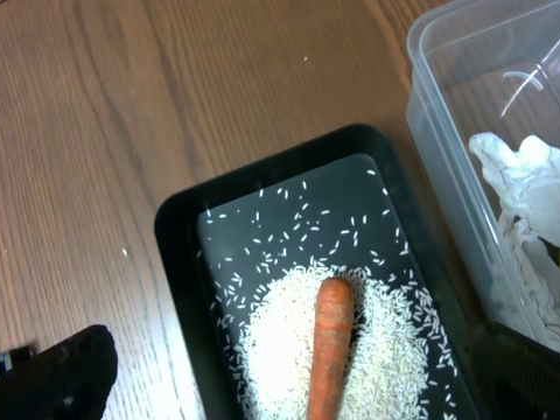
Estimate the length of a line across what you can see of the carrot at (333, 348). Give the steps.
True size ≈ 2.4 cm
Endpoints: (314, 347), (347, 350)
Size in the image = √((347 - 314)² + (350 - 347)²) = 33 px
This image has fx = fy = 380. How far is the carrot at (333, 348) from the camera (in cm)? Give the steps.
Depth = focal length · true size / size in the image = 380 · 2.4 / 33 = 27.6 cm
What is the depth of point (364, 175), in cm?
30.5
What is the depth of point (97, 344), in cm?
8.9
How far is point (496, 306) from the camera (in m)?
0.258
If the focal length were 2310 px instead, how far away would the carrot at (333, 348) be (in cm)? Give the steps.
Depth = focal length · true size / size in the image = 2310 · 2.4 / 33 = 168.0 cm
